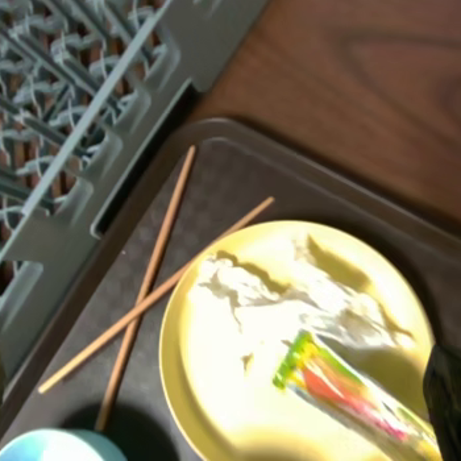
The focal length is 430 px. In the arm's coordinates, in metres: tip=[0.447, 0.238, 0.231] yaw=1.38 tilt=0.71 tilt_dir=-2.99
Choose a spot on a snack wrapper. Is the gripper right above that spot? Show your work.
Snack wrapper: at (315, 374)
Where the gripper would land: (293, 344)
Error right in the image ≈ 0.014 m
Error up in the image ≈ -0.020 m
Image right, in the arm's axes = (cos(yaw), sin(yaw)) = (cos(1.38), sin(1.38)) = (0.190, 0.982)
Image up, in the arm's axes = (-sin(yaw), cos(yaw)) = (-0.982, 0.190)
Move = error right × image right + error up × image up = 0.014 × (0.190, 0.982) + (-0.020) × (-0.982, 0.190) = (0.022, 0.010) m
Target = tip + move = (0.447, 0.238) + (0.022, 0.010) = (0.469, 0.248) m
Distance to move = √(0.022² + 0.010²) = 0.024 m
Lined up (within 0.02 m)? 0.024 ≥ 0.02, so no
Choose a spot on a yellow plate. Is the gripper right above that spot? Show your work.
Yellow plate: at (243, 420)
Where the gripper would land: (293, 344)
Error right in the image ≈ -0.040 m
Error up in the image ≈ -0.056 m
Image right, in the arm's axes = (cos(yaw), sin(yaw)) = (cos(1.38), sin(1.38)) = (0.190, 0.982)
Image up, in the arm's axes = (-sin(yaw), cos(yaw)) = (-0.982, 0.190)
Move = error right × image right + error up × image up = -0.040 × (0.190, 0.982) + (-0.056) × (-0.982, 0.190) = (0.047, -0.050) m
Target = tip + move = (0.447, 0.238) + (0.047, -0.050) = (0.494, 0.188) m
Distance to move = √(0.047² + (-0.050)²) = 0.069 m
Lined up (within 0.02 m)? 0.069 ≥ 0.02, so no
